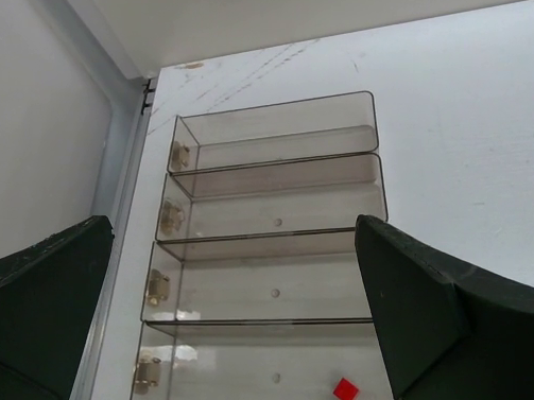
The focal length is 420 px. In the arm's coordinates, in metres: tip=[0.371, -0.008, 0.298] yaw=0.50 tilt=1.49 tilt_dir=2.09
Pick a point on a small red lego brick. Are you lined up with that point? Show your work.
Small red lego brick: pixel (345, 390)
Spot straight below the gripper: (329, 363)
Error right in the picture ≈ 0.012 m
Error up in the picture ≈ -0.025 m
Picture right, in the arm's axes = (cos(yaw), sin(yaw)) = (cos(0.50), sin(0.50)) = (0.878, 0.479)
Picture up, in the arm's axes = (-sin(yaw), cos(yaw)) = (-0.479, 0.878)
Move = error right * picture right + error up * picture up = 0.012 * (0.878, 0.479) + (-0.025) * (-0.479, 0.878) = (0.023, -0.016) m
Goal = tip + move = (0.371, -0.008) + (0.023, -0.016) = (0.394, -0.024) m
Length of the move = sqrt(0.023^2 + (-0.016)^2) = 0.028 m
Lined up (within 0.02 m)? 0.028 >= 0.02, so no
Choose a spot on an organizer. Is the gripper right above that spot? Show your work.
Organizer: pixel (256, 313)
Spot straight below the gripper: (329, 363)
Error right in the picture ≈ -0.068 m
Error up in the picture ≈ 0.051 m
Picture right, in the arm's axes = (cos(yaw), sin(yaw)) = (cos(0.50), sin(0.50)) = (0.878, 0.479)
Picture up, in the arm's axes = (-sin(yaw), cos(yaw)) = (-0.479, 0.878)
Move = error right * picture right + error up * picture up = -0.068 * (0.878, 0.479) + 0.051 * (-0.479, 0.878) = (-0.084, 0.012) m
Goal = tip + move = (0.371, -0.008) + (-0.084, 0.012) = (0.287, 0.004) m
Length of the move = sqrt((-0.084)^2 + 0.012^2) = 0.085 m
Lined up (within 0.02 m)? 0.085 >= 0.02, so no
